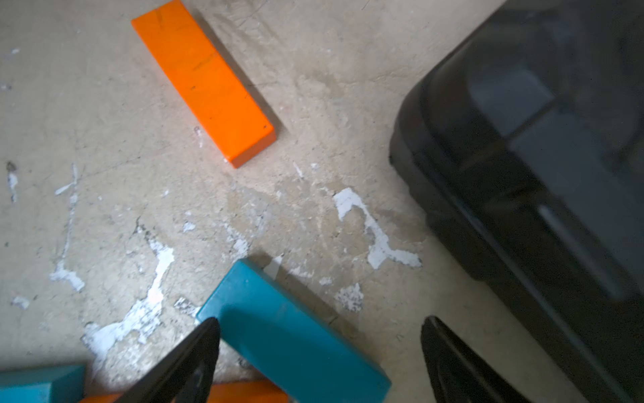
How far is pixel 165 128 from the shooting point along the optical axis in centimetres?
12.6

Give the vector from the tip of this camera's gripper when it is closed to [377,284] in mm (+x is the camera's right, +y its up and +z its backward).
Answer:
(32, 7, -31)

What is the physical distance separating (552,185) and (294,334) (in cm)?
10.6

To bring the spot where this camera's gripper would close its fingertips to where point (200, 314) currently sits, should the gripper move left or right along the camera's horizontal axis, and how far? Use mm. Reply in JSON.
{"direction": "left", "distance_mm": 53}

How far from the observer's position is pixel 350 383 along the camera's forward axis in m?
0.10

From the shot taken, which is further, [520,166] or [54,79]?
[54,79]

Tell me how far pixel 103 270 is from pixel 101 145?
0.06m

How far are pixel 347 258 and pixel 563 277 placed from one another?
84mm

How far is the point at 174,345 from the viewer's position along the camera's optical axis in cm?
10.9

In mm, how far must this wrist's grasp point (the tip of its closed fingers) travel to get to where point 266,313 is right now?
25

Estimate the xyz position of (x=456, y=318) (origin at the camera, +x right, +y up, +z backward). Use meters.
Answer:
(0.077, -0.062, -0.128)

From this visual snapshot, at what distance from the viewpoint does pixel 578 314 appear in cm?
8.1

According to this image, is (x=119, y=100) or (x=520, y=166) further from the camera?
(x=119, y=100)

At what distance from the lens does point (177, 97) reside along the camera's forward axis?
0.426 feet

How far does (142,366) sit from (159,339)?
12 millimetres

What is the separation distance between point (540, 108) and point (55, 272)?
203 mm

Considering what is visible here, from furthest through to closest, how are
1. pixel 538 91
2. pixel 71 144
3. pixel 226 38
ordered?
1. pixel 226 38
2. pixel 71 144
3. pixel 538 91

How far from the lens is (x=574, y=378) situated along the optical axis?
114 mm

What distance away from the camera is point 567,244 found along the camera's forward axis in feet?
0.23

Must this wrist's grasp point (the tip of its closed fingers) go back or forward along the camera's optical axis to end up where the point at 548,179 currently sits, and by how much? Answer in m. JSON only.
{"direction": "back", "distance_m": 0.028}

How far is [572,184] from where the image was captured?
0.215 feet

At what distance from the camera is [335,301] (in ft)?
0.40

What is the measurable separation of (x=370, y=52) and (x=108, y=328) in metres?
0.21

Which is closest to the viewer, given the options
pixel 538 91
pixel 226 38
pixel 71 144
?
pixel 538 91

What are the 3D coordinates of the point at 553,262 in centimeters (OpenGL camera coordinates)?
(7.8, -1.9, -7.5)

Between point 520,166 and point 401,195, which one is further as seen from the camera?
point 401,195

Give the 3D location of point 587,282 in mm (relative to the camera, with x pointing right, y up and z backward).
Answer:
(83, -24, -70)
